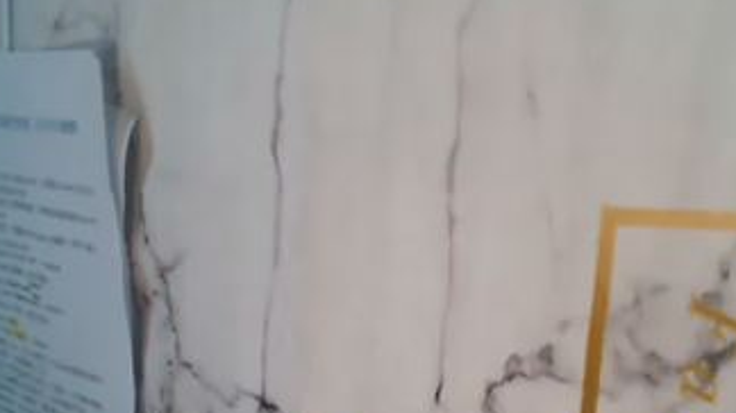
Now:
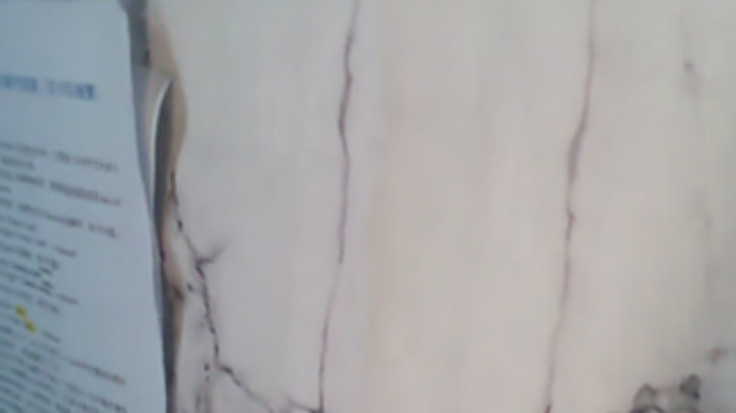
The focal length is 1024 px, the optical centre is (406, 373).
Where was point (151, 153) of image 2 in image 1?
[121, 177]
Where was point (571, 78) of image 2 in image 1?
[447, 102]
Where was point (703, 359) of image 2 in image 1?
[554, 330]
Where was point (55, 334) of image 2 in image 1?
[43, 342]
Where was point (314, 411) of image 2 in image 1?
[258, 397]
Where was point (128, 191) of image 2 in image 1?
[103, 211]
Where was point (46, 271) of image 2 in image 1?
[35, 285]
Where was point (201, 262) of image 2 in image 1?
[164, 270]
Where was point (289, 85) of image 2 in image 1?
[232, 115]
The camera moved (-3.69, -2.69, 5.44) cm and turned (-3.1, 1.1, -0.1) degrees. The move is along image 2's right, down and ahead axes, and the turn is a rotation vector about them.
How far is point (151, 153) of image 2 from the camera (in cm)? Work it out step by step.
Same point in image 1: (121, 177)
Lens distortion: small
Without the rotation = (121, 177) rotated by (3.1, -1.1, 0.1) degrees = (97, 117)
Shift in x = 97 - 151 = -54 px
Pixels from centre = 97 - 406 = -309 px
Depth = (focal length × move right - pixels from centre × move ahead) / shift = (1024 × (-3.69) - (-309) × 5.44) / (-54) = (-3778.56 - (-1680.96)) / (-54) = -2097.6 / (-54) = 38.8 cm
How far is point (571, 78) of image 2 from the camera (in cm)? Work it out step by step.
Same point in image 1: (447, 102)
Lens distortion: small
Without the rotation = (447, 102) rotated by (3.1, -1.1, 0.1) degrees = (428, 42)
Shift in x = 428 - 571 = -143 px
Pixels from centre = 428 - 406 = 22 px
Depth = (focal length × move right - pixels from centre × move ahead) / shift = (1024 × (-3.69) - 22 × 5.44) / (-143) = (-3778.56 - 119.68) / (-143) = -3898.24 / (-143) = 27.3 cm
